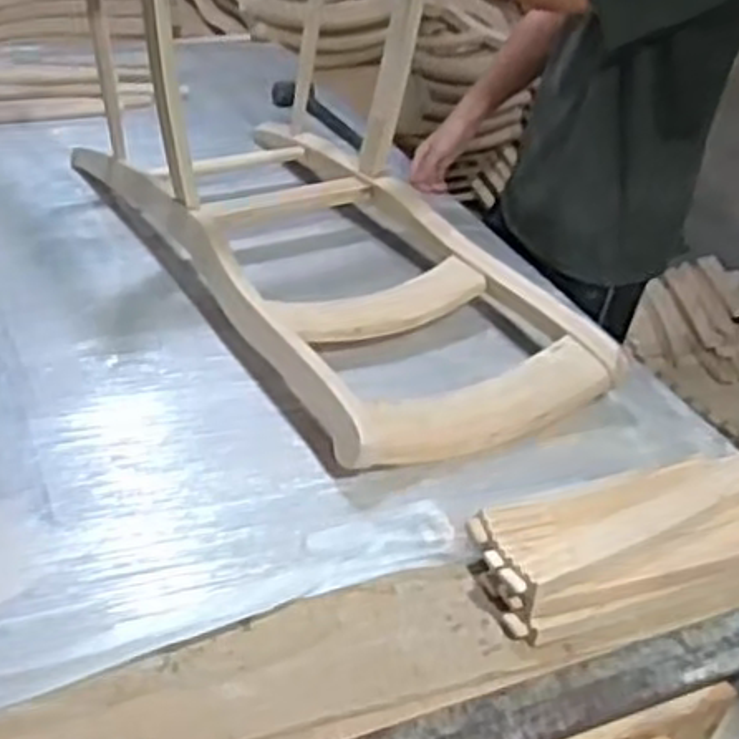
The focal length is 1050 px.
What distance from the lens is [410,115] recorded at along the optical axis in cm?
268.5

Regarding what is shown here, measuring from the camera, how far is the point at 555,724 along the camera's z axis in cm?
90.6

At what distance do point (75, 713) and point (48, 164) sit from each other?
43.08 inches

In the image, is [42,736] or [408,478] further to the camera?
[408,478]

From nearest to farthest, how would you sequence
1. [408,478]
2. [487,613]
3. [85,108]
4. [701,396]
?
[487,613] < [408,478] < [85,108] < [701,396]

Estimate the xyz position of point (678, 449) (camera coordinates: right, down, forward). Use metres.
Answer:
(0.380, 0.101, 1.355)

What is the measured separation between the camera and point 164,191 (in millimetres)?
1507

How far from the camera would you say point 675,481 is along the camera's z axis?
3.906ft

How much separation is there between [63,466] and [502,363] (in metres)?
0.623

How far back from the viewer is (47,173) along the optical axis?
171.2 centimetres

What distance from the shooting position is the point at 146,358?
1361 millimetres

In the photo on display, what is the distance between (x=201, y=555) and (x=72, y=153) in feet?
3.125

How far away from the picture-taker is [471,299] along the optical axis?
1.501 meters

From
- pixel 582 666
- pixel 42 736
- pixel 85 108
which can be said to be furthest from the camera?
pixel 85 108

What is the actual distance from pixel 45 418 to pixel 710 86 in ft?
3.591

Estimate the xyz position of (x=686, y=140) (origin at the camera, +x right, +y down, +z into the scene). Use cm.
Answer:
(48.2, -35.1, 169.6)

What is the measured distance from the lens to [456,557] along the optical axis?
113.0cm

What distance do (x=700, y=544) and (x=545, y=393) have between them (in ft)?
0.953

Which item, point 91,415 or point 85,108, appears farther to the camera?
point 85,108

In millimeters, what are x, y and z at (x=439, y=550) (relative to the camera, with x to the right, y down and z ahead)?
(73, 192, 1123)

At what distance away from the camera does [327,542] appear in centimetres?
110.5

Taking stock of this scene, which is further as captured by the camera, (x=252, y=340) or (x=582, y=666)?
(x=252, y=340)

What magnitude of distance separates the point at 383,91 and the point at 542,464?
637mm
